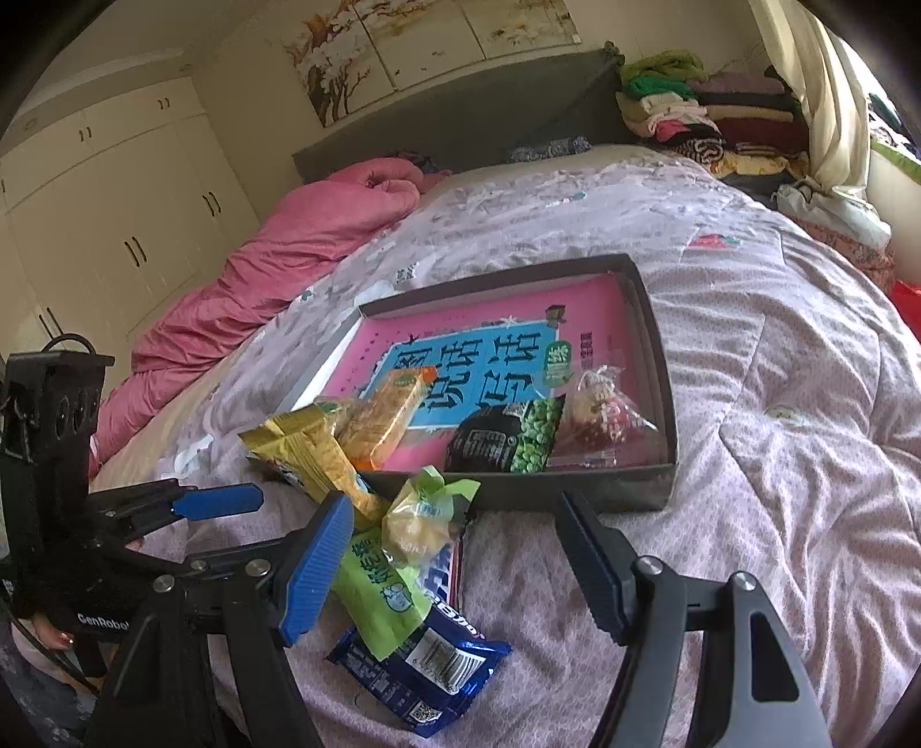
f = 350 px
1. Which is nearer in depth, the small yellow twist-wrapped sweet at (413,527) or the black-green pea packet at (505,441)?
the small yellow twist-wrapped sweet
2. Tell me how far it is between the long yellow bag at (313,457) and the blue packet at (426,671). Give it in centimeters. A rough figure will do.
about 10cm
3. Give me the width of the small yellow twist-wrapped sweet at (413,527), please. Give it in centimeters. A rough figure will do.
about 3cm
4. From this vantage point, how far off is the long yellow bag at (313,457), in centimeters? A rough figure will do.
about 14cm
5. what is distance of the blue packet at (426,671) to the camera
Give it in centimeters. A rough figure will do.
about 12cm
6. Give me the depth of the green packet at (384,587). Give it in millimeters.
about 134mm
